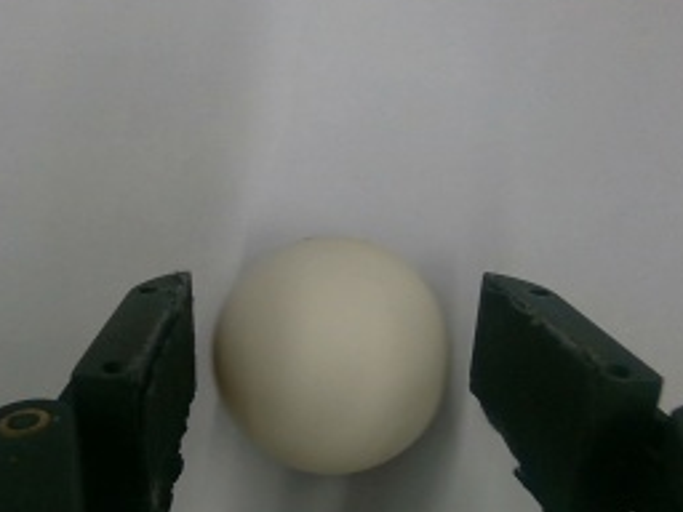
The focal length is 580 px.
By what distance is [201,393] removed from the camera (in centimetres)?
12.4

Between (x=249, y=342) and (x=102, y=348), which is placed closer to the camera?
(x=102, y=348)

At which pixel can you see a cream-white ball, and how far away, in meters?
(329, 358), 0.088 meters

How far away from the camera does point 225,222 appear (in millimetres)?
128

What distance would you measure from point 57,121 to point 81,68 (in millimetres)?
14

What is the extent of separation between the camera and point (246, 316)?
94 mm

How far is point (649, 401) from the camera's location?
69mm

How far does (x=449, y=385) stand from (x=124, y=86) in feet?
0.32

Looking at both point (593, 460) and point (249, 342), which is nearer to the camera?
point (593, 460)

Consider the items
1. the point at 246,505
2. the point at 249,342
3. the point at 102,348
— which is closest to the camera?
the point at 102,348

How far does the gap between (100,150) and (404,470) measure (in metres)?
0.10

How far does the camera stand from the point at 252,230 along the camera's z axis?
128mm

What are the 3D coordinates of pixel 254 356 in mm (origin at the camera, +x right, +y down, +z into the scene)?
(-14, 16, 91)

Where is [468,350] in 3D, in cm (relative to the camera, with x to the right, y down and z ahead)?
(2.7, 2.0, 12.5)

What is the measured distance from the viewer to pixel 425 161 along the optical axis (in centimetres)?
12.9

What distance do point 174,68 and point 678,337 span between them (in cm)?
12.3

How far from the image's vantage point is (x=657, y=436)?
0.229ft

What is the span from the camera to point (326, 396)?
3.48 inches
